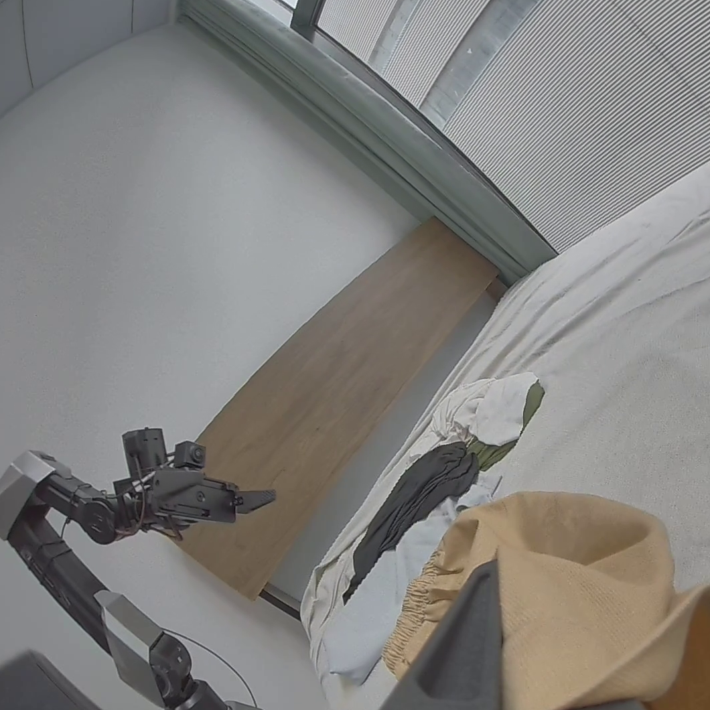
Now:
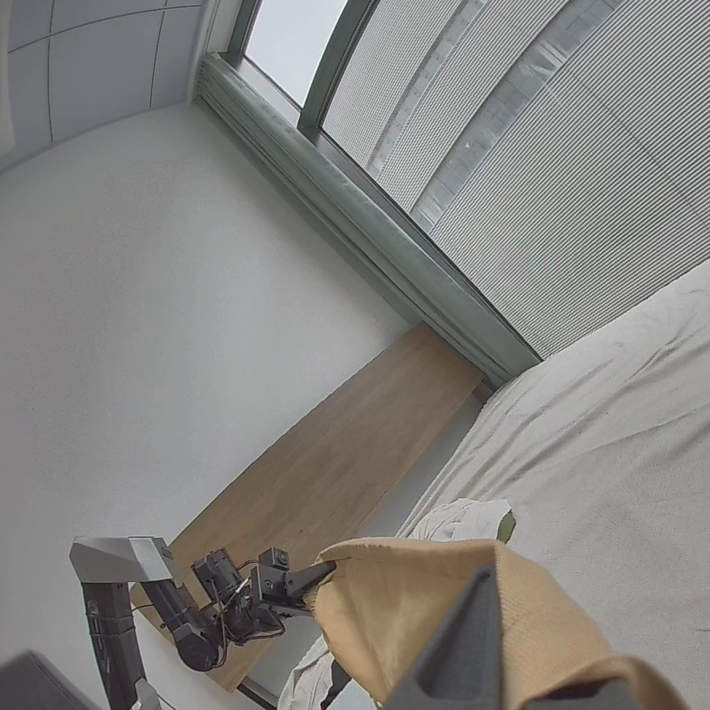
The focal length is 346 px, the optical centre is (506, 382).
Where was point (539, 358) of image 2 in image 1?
[556, 251]
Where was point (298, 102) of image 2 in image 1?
[289, 4]
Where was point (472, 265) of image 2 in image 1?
[485, 155]
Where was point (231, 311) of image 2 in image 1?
[232, 216]
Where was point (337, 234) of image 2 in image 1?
[340, 131]
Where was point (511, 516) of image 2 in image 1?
[539, 386]
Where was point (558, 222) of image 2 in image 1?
[578, 105]
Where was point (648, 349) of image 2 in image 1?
[679, 222]
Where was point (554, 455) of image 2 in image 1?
[582, 326]
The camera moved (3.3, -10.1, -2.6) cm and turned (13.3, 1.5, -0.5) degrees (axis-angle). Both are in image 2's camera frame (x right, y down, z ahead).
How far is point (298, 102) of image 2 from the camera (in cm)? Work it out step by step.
Match in image 1: (289, 4)
Lens distortion: too large to triangulate
Depth by eye ~ 130.9 cm
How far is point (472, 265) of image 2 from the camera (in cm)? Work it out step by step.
Match in image 1: (485, 155)
Lens distortion: too large to triangulate
Depth by eye ~ 144.5 cm
